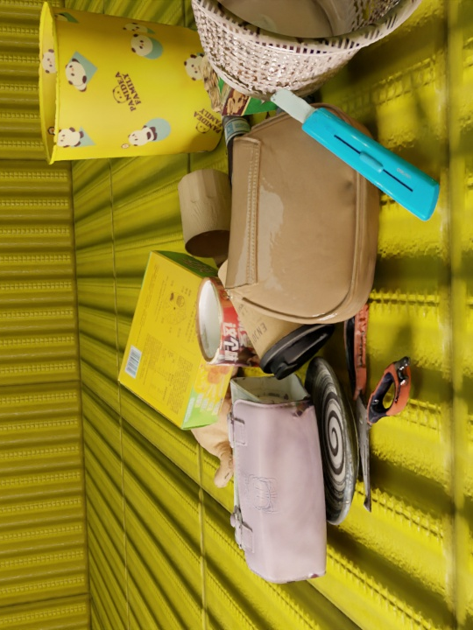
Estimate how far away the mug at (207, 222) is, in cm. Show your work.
Opposite edges: (204, 168), (204, 258)
Actual span across the line of sight ≈ 13.2 cm
Span in the image = 258 − 168 = 90 px
Focal length ≈ 800 px
Distance from the camera = focal length × actual span ÷ span in the image = 800 × 13.2 ÷ 90 = 117.3 cm
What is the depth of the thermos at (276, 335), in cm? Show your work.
Opposite edges: (230, 296), (335, 327)
Actual span across the line of sight ≈ 12.0 cm
Span in the image = √((335 − 230)² + (327 − 296)²) = 109 px
Distance from the camera = focal length × actual span ÷ span in the image = 800 × 12.0 ÷ 109 = 88.1 cm
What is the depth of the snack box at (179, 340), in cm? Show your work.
Opposite edges: (205, 263), (164, 417)
Actual span across the line of sight ≈ 22.3 cm
Span in the image = √((205 − 164)² + (417 − 263)²) = 159 px
Distance from the camera = focal length × actual span ÷ span in the image = 800 × 22.3 ÷ 159 = 112.2 cm
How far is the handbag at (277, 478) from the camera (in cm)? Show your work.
Opposite edges: (269, 375), (280, 583)
Actual span across the line of sight ≈ 23.1 cm
Span in the image = √((280 − 269)² + (583 − 375)²) = 208 px
Distance from the camera = focal length × actual span ÷ span in the image = 800 × 23.1 ÷ 208 = 88.8 cm
